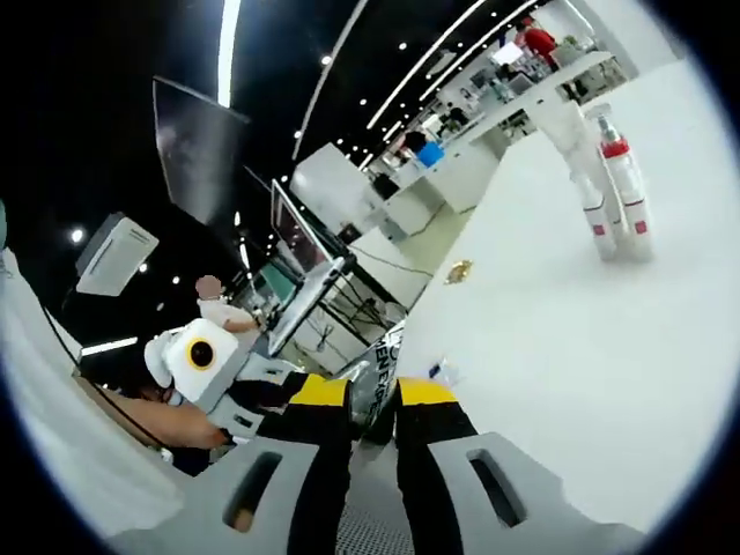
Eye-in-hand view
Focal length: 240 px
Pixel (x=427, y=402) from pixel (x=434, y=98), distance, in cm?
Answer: 652.0
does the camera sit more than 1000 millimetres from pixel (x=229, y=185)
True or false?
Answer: false
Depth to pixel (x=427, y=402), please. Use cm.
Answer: 8.1
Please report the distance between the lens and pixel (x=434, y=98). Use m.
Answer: 4.746
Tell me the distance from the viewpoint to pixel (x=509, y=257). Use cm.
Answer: 39.2
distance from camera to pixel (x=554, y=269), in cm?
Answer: 27.9
